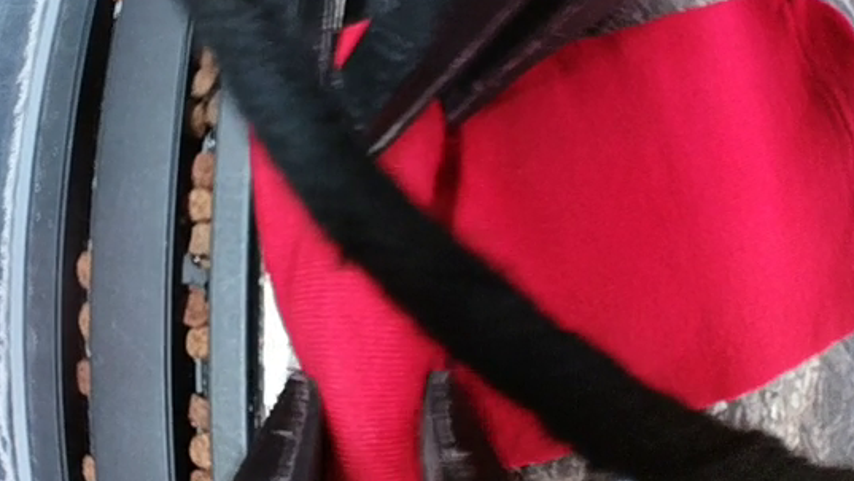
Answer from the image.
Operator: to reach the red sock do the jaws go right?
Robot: Yes
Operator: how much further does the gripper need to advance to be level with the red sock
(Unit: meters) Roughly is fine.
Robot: 0.03 m
